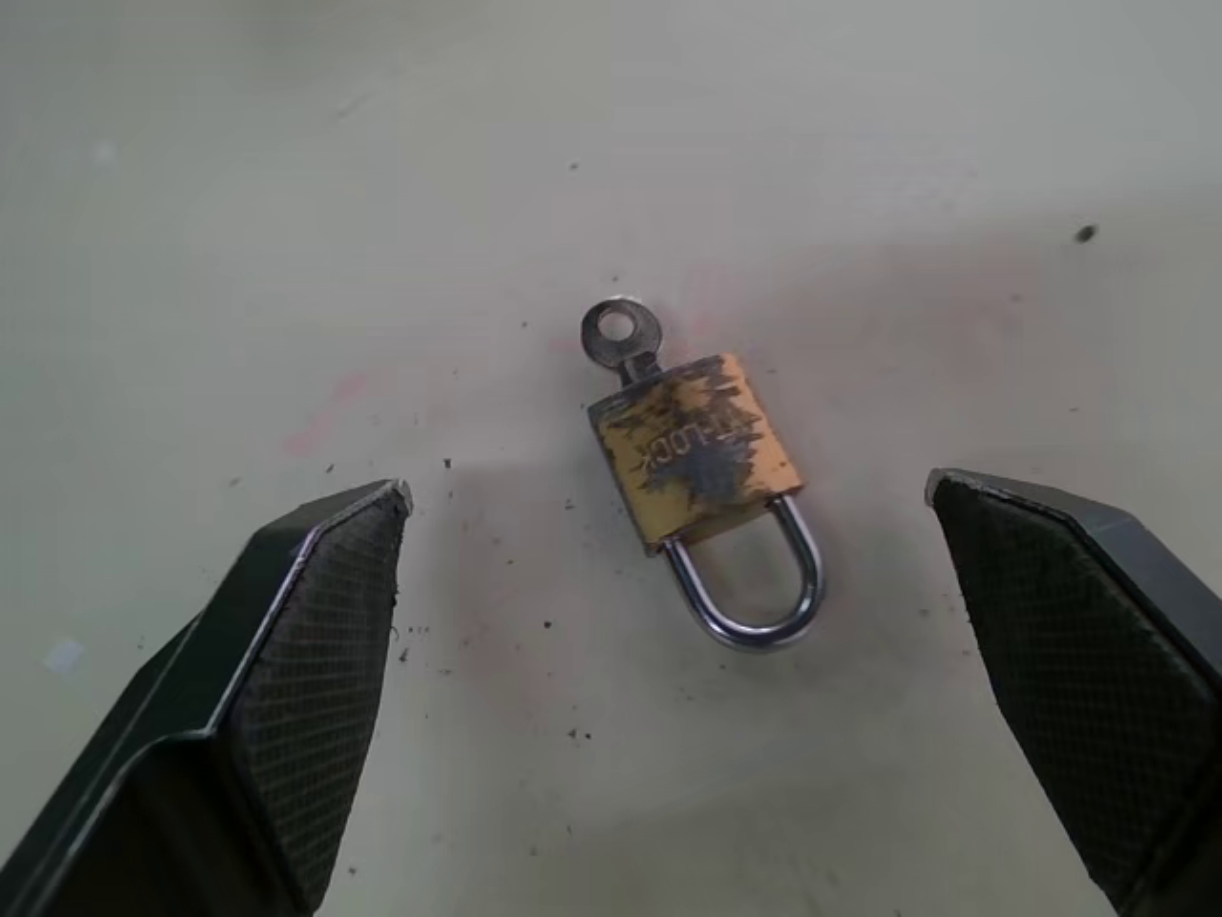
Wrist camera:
- Report the longest visible dimension of the brass padlock.
- 0.058 m.
- What width must the gripper clear to close on the brass padlock?
- 0.022 m.
- In this picture, how far from the camera is the brass padlock?
- 0.105 m.
